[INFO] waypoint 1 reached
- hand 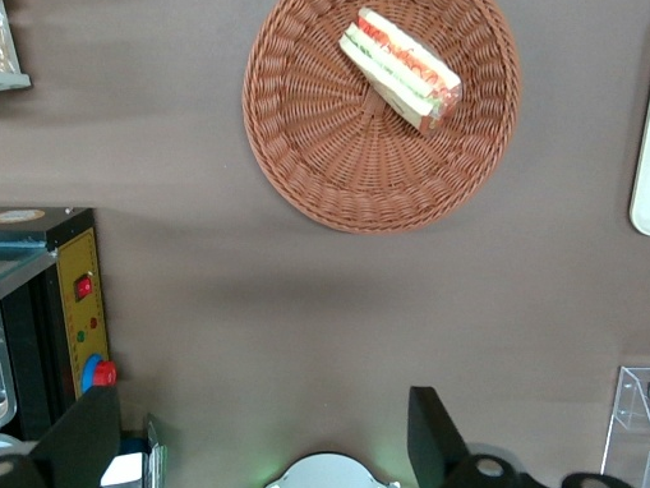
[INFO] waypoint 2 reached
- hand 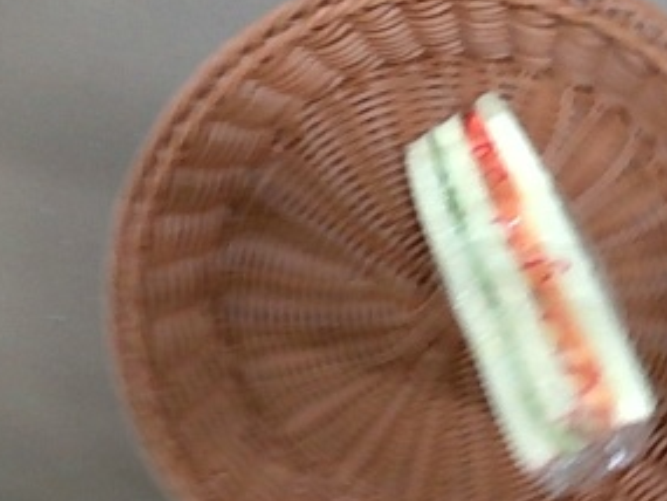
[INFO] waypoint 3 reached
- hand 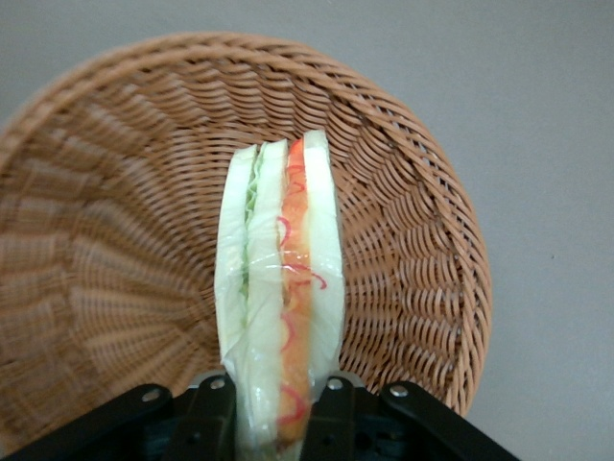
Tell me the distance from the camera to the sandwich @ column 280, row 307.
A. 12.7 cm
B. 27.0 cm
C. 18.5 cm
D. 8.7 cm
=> A.
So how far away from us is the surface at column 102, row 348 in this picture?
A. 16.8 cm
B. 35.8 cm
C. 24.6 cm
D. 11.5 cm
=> C.
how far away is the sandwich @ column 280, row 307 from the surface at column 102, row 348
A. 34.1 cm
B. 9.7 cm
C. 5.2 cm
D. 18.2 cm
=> D.
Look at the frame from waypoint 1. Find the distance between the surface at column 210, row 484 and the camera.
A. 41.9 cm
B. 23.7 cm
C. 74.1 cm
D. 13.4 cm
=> C.
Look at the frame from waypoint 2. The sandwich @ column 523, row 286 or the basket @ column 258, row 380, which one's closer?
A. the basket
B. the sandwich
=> B.
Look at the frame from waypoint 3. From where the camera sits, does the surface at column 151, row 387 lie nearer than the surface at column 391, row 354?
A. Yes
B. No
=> A.
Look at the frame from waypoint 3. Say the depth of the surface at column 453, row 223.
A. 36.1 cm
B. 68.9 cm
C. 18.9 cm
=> C.
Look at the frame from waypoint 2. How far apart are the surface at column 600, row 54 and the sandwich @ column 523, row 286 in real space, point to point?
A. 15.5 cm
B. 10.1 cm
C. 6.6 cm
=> B.
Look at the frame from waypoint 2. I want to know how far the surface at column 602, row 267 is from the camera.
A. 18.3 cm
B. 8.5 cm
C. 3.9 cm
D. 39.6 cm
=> D.
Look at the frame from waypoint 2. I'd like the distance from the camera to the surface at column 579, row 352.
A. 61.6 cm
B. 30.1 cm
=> B.
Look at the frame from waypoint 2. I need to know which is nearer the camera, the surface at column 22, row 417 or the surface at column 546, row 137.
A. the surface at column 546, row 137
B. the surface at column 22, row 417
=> A.
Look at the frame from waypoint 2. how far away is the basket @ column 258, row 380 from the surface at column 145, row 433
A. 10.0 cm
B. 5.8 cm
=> B.
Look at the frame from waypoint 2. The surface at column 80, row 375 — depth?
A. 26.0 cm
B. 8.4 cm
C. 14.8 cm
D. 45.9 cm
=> D.
